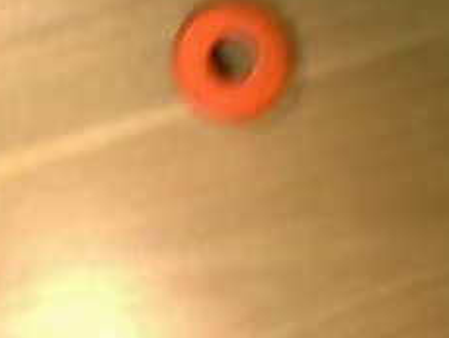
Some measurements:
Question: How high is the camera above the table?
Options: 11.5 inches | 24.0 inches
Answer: 11.5 inches

